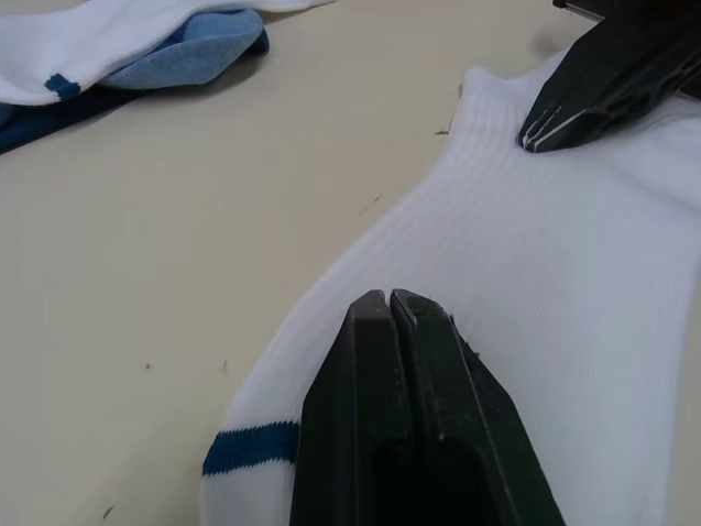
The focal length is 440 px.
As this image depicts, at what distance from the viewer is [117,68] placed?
16.9 cm

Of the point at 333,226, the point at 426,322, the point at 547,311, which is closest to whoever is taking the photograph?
the point at 426,322

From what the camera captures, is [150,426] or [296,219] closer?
[150,426]

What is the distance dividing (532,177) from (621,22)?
0.062 meters

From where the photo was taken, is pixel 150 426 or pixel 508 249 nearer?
pixel 150 426

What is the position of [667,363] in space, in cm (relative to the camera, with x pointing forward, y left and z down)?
(9.4, -6.9, 2.2)

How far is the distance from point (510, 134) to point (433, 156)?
0.096 ft

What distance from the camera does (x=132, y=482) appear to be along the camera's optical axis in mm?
79

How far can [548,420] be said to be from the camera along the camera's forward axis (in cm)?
8.6

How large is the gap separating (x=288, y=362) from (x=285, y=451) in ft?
0.063

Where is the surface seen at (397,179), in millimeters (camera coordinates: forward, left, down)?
(137, -15, -26)

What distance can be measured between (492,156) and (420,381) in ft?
0.330

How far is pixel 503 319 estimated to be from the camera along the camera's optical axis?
101mm

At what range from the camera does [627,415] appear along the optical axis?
3.41 inches

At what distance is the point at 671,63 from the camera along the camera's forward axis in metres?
0.133

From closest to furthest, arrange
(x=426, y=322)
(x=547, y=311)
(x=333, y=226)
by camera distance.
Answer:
(x=426, y=322), (x=547, y=311), (x=333, y=226)

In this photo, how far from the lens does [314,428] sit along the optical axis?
0.207 ft

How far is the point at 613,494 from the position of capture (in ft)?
0.255

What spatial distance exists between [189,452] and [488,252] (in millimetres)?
83

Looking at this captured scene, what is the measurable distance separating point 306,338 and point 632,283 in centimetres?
8.1

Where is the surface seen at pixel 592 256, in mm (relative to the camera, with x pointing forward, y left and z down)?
(112, -63, -2)

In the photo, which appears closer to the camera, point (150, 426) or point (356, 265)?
point (150, 426)

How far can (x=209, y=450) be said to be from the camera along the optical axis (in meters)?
0.081
